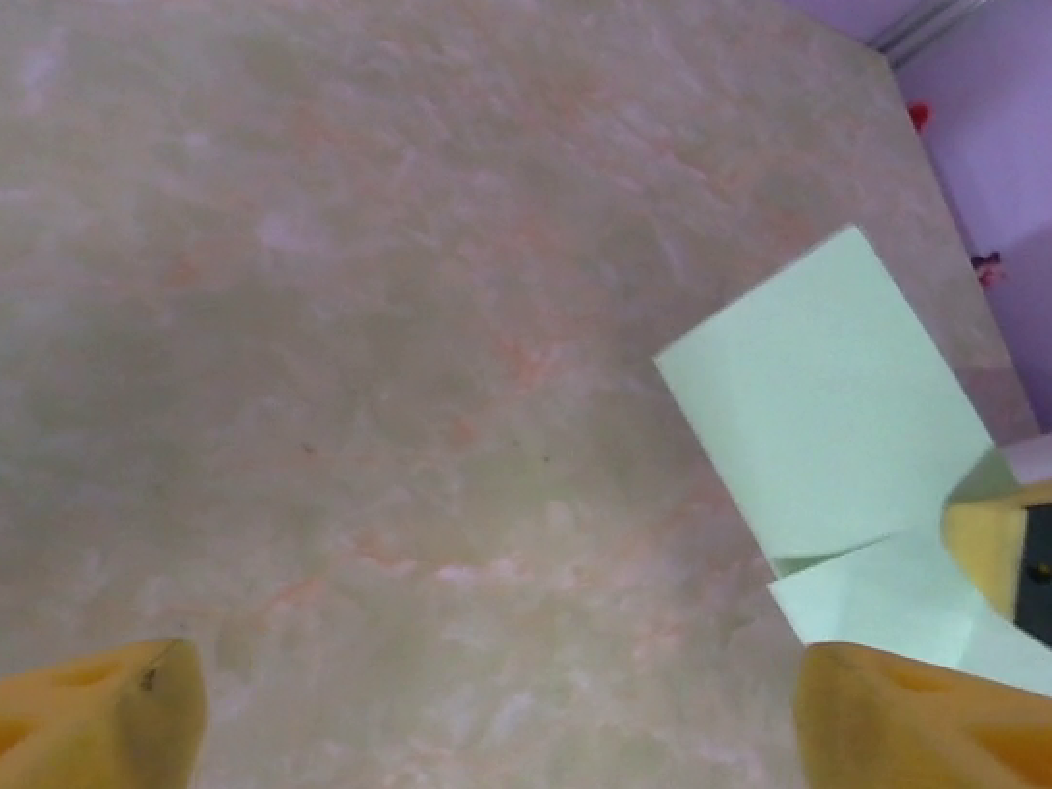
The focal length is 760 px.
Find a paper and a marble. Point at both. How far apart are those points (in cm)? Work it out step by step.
Paper: at (829, 413), depth: about 26.9 cm
Marble: at (292, 249), depth: about 30.2 cm
Gap across the image: about 21.0 cm
Depth gap = 30.2 - 26.9 = 3.3 cm
Straight-line distance = sqrt(gap across the image^2 + depth gap^2) = sqrt(21.0^2 + 3.3^2) = 21.3 cm
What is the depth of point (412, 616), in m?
0.273
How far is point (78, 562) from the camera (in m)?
0.224
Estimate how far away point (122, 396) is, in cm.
24.7
